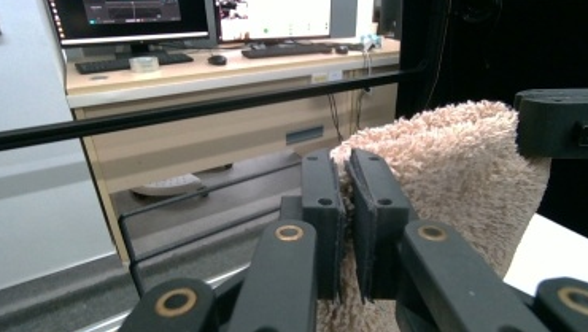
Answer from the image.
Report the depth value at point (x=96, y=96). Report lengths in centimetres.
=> The depth is 113.1 centimetres.
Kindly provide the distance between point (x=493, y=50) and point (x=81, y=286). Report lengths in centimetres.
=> Just about 187.6 centimetres.
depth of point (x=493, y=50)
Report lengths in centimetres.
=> Roughly 138.3 centimetres from the viewpoint.
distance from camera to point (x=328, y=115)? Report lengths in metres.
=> I'd say 1.706 metres.
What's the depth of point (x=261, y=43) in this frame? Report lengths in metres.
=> Looks like 1.724 metres.
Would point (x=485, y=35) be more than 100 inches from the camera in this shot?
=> no
